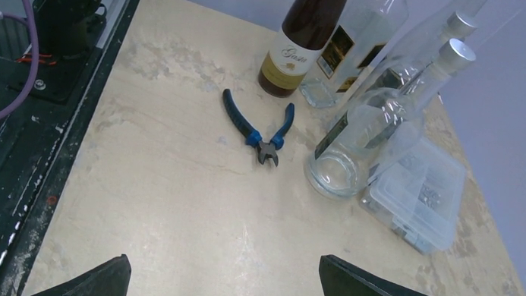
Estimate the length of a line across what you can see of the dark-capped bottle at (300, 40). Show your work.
Real size ≈ 7.2 cm
Opposite edges: (280, 29), (321, 51)
Size in pixels = √((321 - 280)² + (51 - 29)²) = 47 px
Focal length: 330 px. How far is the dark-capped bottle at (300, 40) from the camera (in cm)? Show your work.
Distance = focal length × real size / size in pixels = 330 × 7.2 / 47 = 50.6 cm
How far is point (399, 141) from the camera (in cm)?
39.7
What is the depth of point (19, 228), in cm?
33.5
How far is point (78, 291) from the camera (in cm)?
9.5
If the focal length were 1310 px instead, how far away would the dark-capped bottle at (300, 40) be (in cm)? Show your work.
Distance = focal length × real size / size in pixels = 1310 × 7.2 / 47 = 200.7 cm
